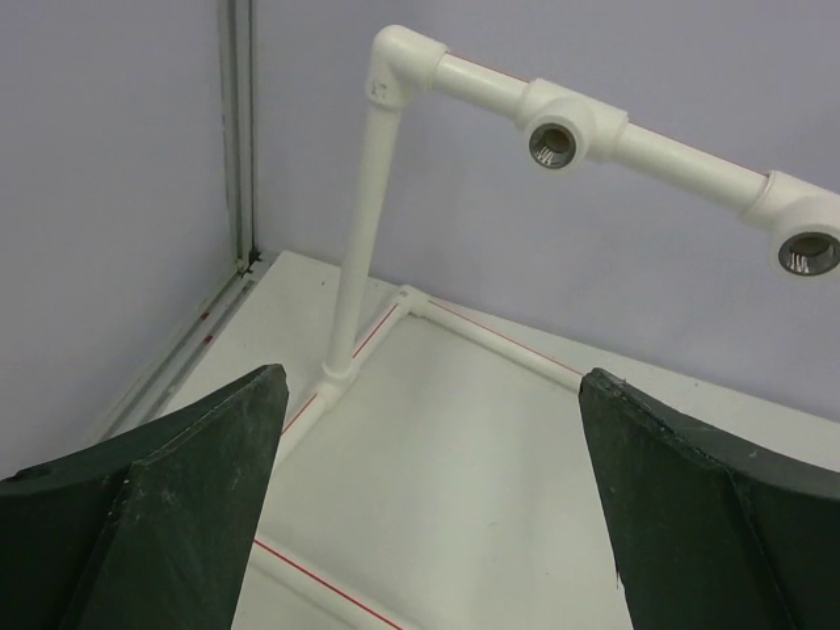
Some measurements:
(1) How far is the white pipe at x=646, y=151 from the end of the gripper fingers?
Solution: 235 millimeters
